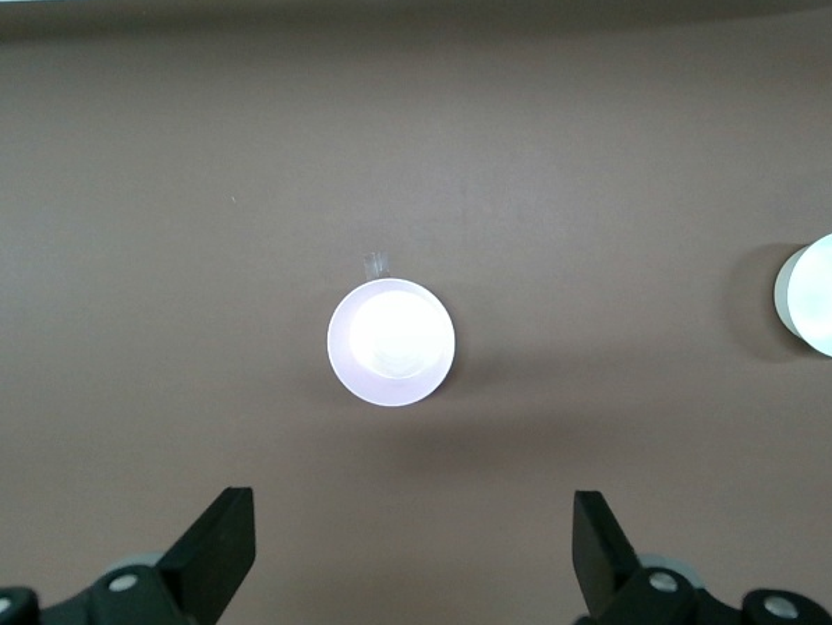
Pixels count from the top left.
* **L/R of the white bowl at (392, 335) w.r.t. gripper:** left
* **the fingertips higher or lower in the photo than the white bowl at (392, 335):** lower
